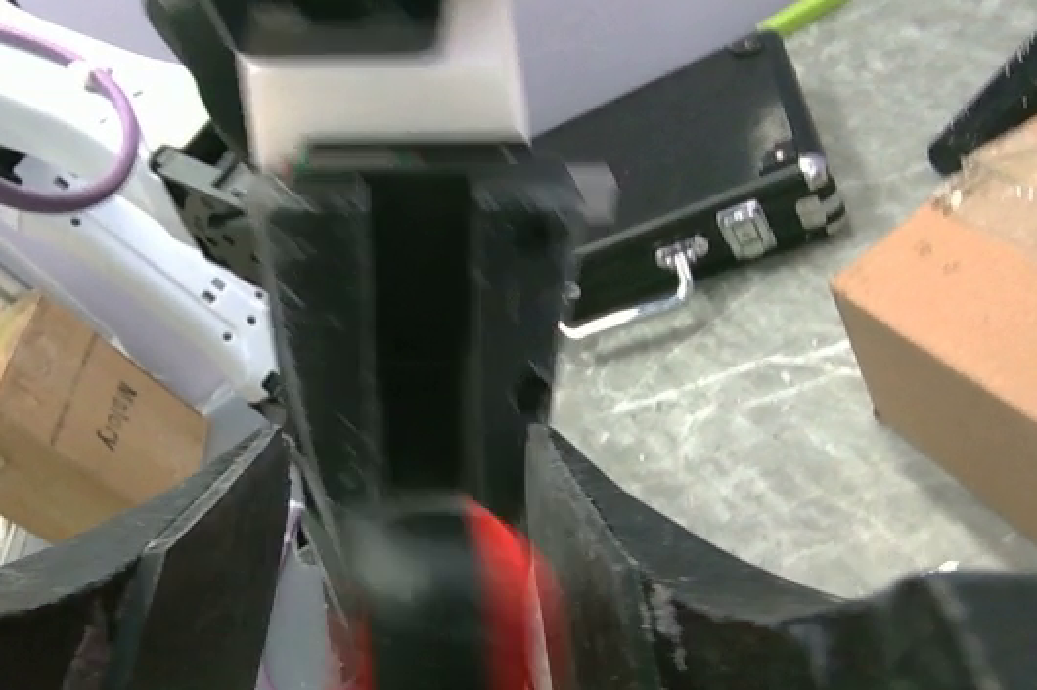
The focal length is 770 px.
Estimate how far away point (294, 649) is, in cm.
54.2
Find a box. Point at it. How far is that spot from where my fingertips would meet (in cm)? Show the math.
Where the fingertips would meet: pixel (405, 443), depth ≈ 14.9 cm
Box: pixel (47, 429), depth ≈ 62.0 cm
Forward = object depth − fingertip depth = 62.0 − 14.9 = 47.1 cm
Right of the fingertips ≈ -30.7 cm
Down from the fingertips ≈ 4.8 cm
Distance = √(forward² + right² + down²) = √(47.1² + (-30.7)² + 4.8²) = 56.4 cm
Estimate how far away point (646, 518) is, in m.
0.098
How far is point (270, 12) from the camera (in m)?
0.149
